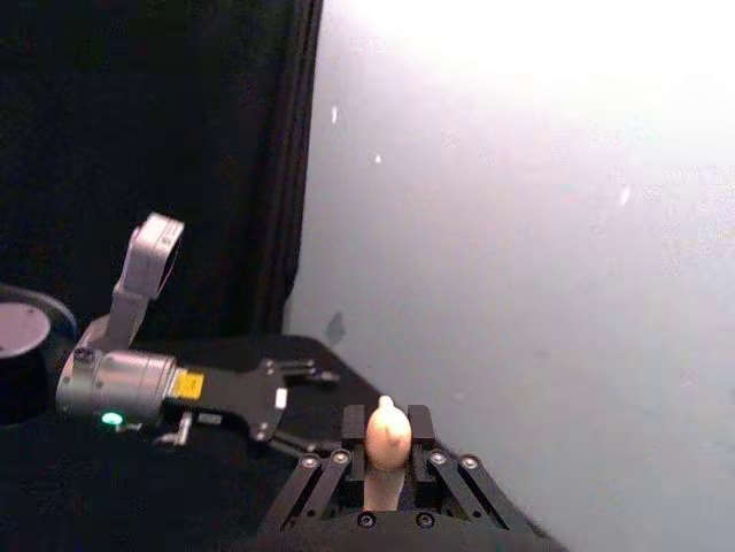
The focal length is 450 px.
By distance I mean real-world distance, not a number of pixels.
distance from point [363, 188] to point [185, 229]:
388 mm
point [75, 138] → point [97, 114] length:
57 mm
camera depth of point [97, 114]:
798 mm
depth to point [134, 413]:
350 mm
point [185, 229] depth:
924 mm
depth reading for point [75, 138]:
790 mm
